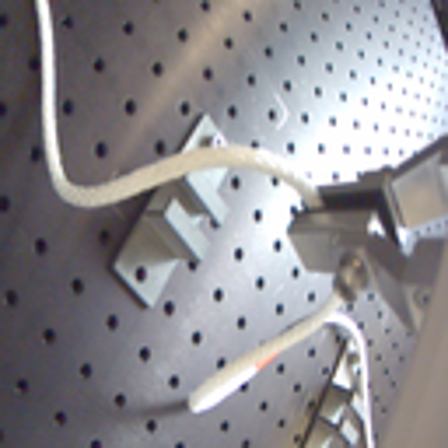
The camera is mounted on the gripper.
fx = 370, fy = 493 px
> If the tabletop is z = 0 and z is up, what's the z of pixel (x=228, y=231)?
0.0 cm.
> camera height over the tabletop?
18.7 cm.
